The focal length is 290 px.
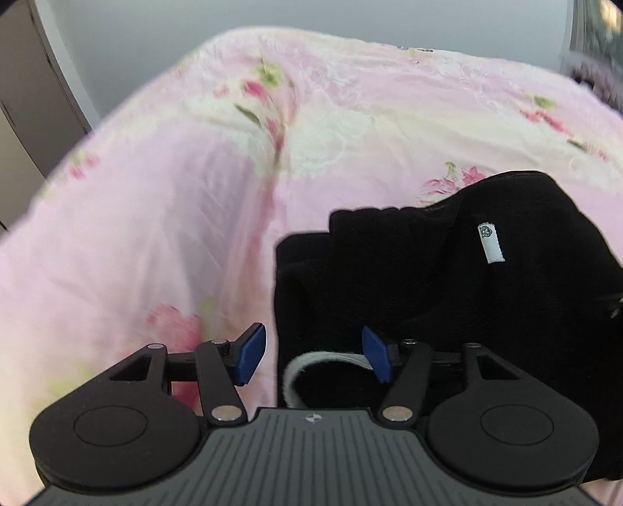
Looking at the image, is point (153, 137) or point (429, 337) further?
point (153, 137)

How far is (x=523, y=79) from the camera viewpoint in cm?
45.2

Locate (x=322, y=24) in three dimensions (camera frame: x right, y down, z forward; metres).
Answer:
(0.058, -1.222, 1.166)

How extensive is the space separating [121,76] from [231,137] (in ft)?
6.374

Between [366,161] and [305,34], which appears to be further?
[305,34]

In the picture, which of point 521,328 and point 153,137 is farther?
point 153,137

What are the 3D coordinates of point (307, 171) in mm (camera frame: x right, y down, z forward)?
(-5, -102, 331)

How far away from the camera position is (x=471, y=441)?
4.6cm

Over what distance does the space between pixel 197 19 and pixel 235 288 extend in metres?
1.702

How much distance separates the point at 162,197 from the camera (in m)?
0.217

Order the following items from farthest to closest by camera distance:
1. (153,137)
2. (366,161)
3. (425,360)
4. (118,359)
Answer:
(366,161)
(153,137)
(118,359)
(425,360)

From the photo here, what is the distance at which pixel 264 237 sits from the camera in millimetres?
293

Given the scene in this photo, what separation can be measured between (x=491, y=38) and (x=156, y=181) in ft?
5.943

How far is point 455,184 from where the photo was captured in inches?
11.52

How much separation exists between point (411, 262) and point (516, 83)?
600mm

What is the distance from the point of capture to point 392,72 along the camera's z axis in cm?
46.4

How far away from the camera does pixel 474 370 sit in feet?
0.244

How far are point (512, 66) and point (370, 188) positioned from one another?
2.273ft

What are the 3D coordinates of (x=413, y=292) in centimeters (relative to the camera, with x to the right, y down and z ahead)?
(6.2, 2.0, 17.0)

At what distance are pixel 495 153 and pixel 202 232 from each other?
14.21 inches

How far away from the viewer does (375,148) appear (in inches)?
13.19

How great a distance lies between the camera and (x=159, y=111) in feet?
1.207

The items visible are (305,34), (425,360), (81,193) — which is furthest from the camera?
(305,34)
